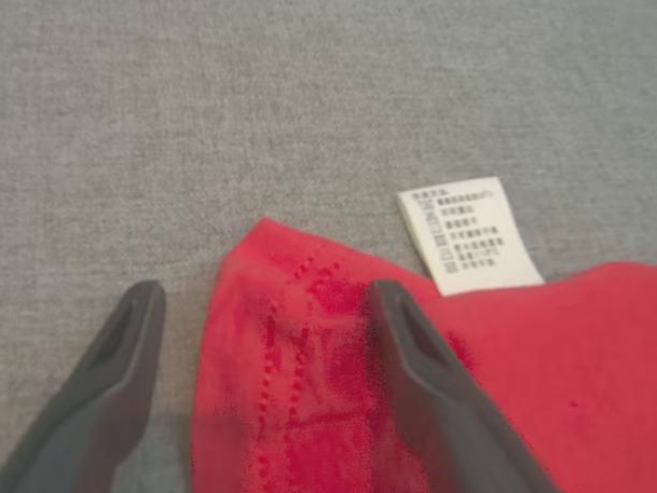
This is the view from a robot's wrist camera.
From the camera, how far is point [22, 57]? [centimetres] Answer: Close to 11.0 cm.
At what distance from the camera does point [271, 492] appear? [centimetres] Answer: It's about 8.4 cm away.
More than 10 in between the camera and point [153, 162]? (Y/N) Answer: N
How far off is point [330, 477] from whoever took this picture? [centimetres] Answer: Depth: 8.8 cm.
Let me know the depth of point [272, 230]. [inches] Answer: The camera is 4.2 in from point [272, 230].
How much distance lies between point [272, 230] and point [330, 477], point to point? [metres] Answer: Estimated: 0.047 m.
